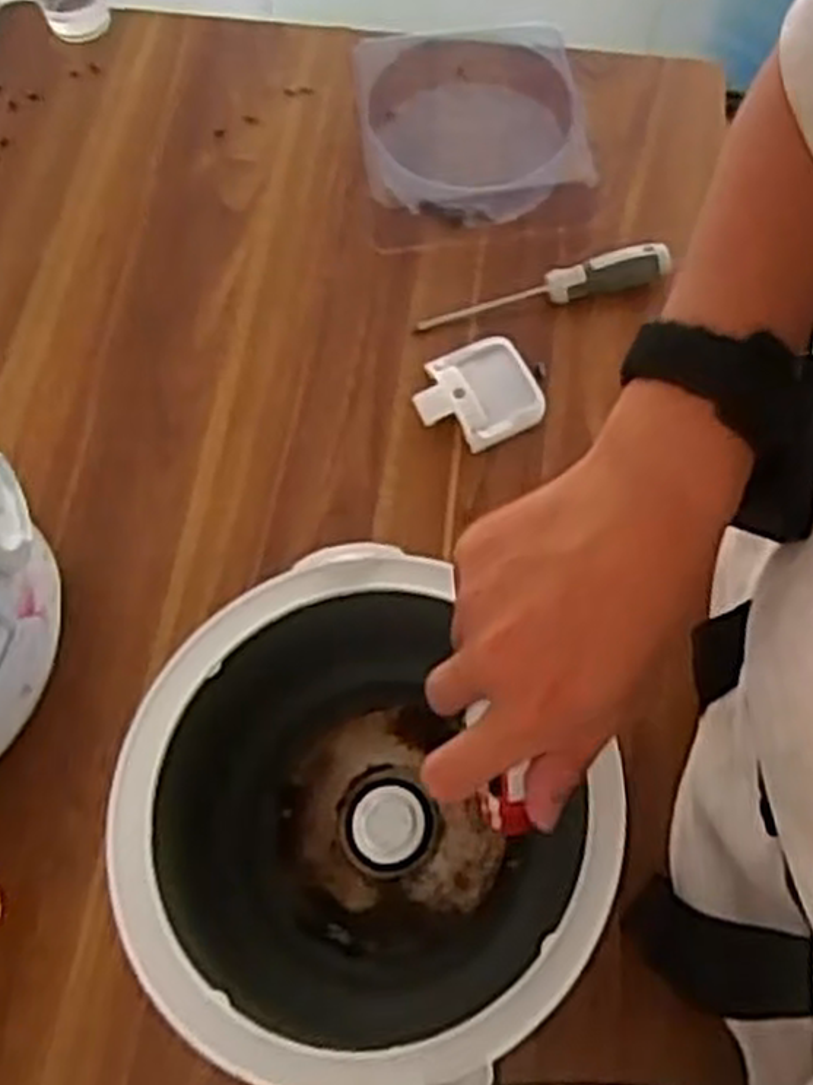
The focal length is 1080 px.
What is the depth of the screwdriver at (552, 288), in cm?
75.5
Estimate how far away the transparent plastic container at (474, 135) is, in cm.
81.9
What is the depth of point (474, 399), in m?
0.71
